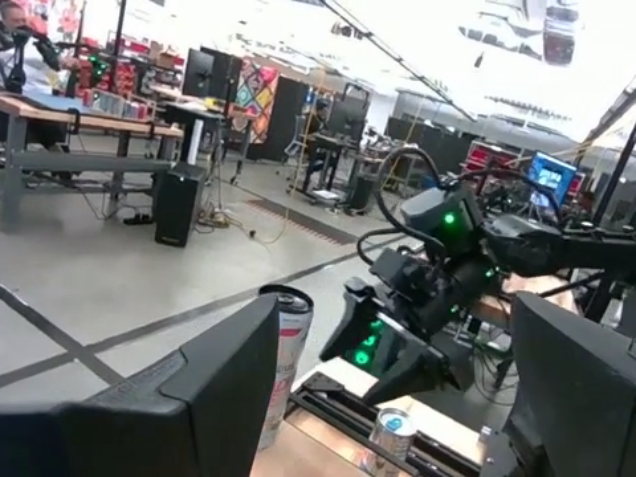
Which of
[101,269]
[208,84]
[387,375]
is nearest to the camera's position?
[387,375]

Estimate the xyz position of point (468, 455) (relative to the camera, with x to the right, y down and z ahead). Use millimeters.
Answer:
(255, 367, 704)

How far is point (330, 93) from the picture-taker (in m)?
5.401

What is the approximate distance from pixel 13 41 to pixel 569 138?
5009 millimetres

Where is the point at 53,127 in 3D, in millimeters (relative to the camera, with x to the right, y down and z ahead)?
(-1777, -747, 3022)

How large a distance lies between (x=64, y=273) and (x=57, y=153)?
0.944m

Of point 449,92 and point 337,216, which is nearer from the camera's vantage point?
point 449,92

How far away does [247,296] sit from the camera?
3.016 m

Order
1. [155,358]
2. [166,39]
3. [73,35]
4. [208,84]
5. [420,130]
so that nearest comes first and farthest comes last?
[155,358], [73,35], [208,84], [166,39], [420,130]

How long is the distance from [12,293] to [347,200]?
4.036 meters

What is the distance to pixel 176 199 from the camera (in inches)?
136.94

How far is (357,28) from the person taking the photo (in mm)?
5073

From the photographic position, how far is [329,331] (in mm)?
2797

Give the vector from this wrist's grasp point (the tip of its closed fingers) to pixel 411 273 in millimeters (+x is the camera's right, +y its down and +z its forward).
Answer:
(71, 14, 297)

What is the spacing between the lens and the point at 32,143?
9.962 feet

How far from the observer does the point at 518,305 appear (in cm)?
9.8

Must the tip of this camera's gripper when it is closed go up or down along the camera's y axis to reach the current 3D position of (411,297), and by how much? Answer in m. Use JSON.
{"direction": "down", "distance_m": 0.039}

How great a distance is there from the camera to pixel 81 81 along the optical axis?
3395mm

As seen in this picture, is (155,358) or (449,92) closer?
(155,358)

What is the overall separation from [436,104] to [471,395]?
374.7cm

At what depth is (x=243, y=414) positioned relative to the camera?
0.261 feet

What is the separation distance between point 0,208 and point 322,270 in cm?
247.1

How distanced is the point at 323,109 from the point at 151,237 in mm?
2902

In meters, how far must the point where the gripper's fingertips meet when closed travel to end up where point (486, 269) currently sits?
0.386

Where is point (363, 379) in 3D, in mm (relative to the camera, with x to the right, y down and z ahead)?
(90, 275, 830)

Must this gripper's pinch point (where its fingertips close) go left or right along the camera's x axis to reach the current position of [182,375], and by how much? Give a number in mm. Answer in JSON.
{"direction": "left", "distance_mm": 39}

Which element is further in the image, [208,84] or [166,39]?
[166,39]
